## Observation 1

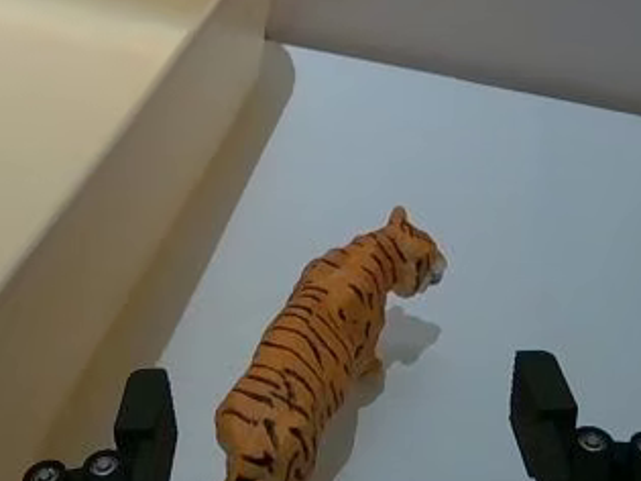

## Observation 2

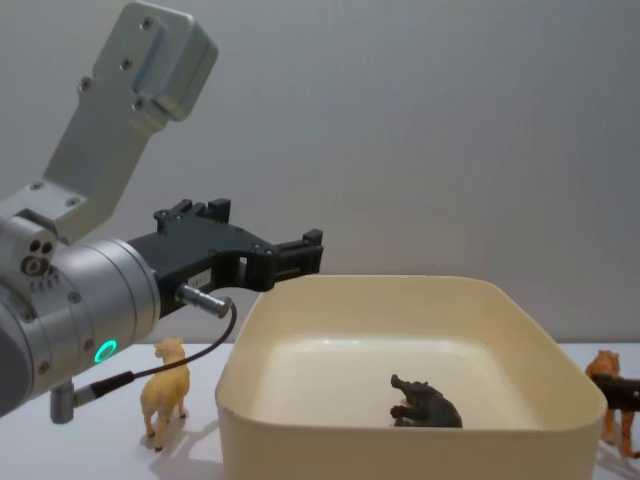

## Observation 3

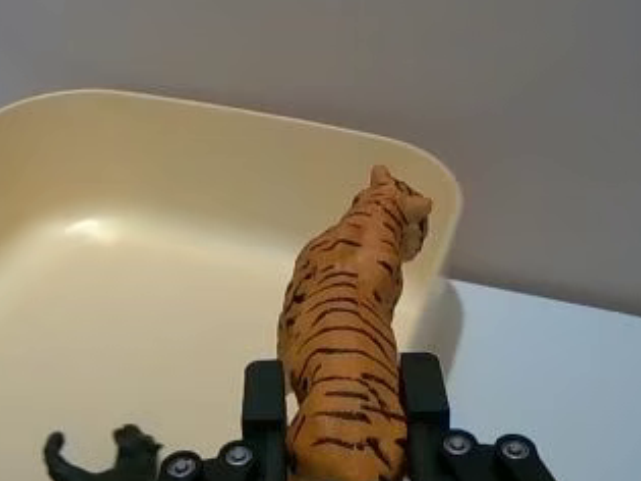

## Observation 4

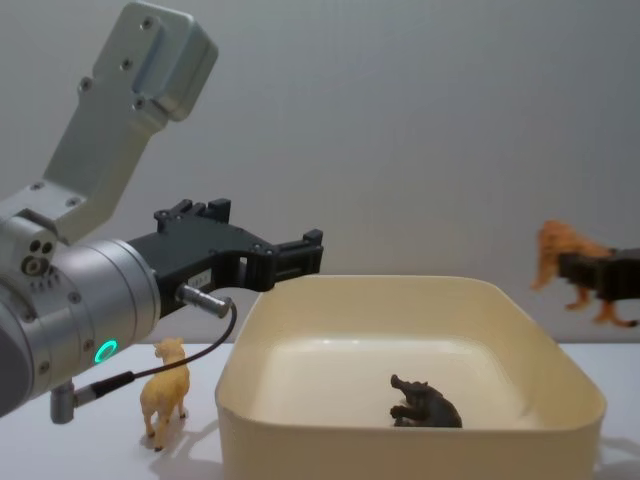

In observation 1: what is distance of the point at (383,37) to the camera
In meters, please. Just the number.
0.368
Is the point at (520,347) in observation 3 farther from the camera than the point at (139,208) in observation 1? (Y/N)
Y.
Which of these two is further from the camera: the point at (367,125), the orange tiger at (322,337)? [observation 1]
point at (367,125)
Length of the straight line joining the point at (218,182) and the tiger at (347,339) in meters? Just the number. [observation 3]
0.266
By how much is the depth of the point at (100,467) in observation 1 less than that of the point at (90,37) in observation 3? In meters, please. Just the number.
0.262
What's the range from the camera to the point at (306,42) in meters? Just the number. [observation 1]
0.378
